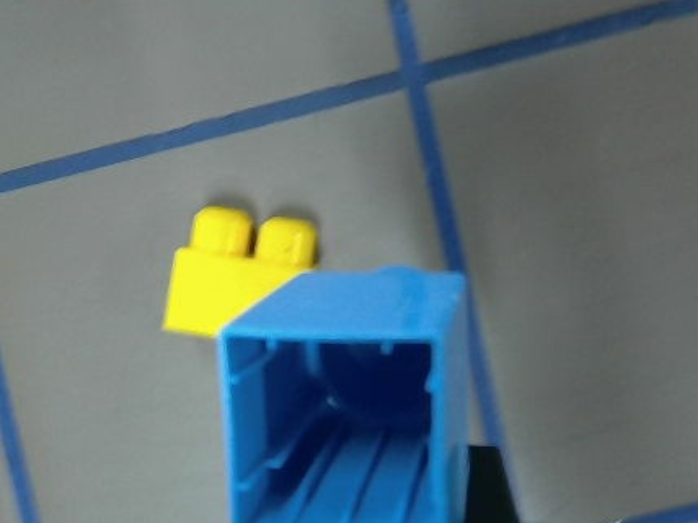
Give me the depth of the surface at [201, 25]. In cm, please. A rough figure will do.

about 38 cm

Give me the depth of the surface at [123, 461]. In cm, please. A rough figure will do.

about 40 cm

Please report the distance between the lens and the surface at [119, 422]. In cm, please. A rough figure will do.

about 40 cm

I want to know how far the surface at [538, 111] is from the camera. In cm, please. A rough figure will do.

about 36 cm

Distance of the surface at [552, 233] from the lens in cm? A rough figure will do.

about 37 cm

